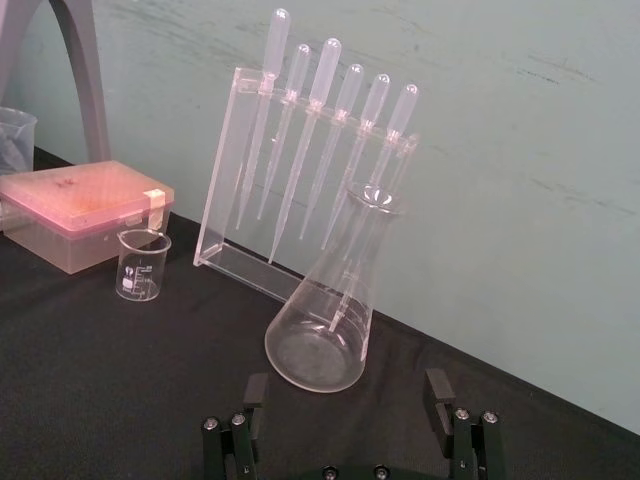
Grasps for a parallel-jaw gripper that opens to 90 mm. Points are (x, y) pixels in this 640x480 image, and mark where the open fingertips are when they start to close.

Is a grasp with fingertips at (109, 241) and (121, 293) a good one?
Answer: No

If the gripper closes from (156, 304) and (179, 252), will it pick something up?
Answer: No

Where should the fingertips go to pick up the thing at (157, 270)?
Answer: [[99, 266], [179, 274]]

